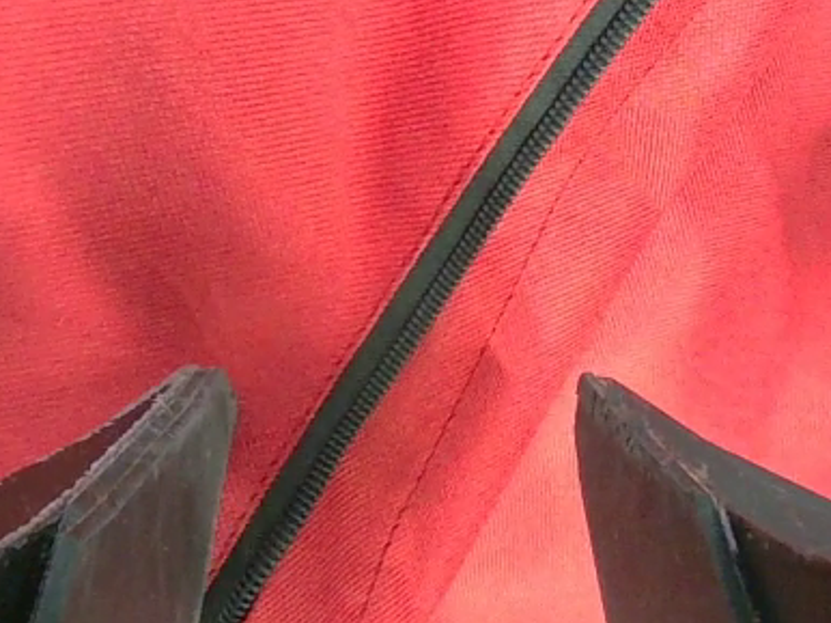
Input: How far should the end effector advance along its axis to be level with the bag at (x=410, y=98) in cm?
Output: Roughly 5.1 cm ahead of the tips.
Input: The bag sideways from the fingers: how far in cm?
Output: Around 0.2 cm to the right.
